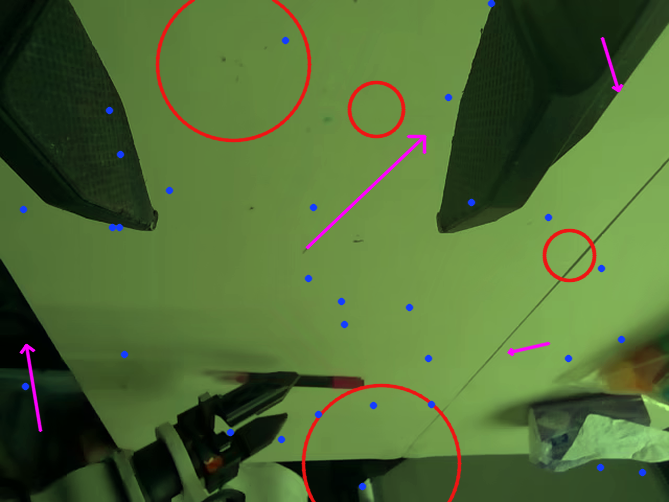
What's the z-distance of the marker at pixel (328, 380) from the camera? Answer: Around 0.376 metres.
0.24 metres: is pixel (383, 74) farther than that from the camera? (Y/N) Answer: N.
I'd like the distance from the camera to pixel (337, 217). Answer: Around 0.231 metres.
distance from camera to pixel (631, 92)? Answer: Around 0.187 metres.
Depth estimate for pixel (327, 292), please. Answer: Around 0.282 metres.
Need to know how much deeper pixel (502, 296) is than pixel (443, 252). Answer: Around 0.043 metres.
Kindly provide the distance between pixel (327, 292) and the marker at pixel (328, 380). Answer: Around 0.131 metres.
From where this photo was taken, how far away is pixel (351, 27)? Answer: Around 0.158 metres.
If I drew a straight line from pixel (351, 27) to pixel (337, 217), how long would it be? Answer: Around 0.100 metres.
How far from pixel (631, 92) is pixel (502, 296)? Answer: Around 0.160 metres.
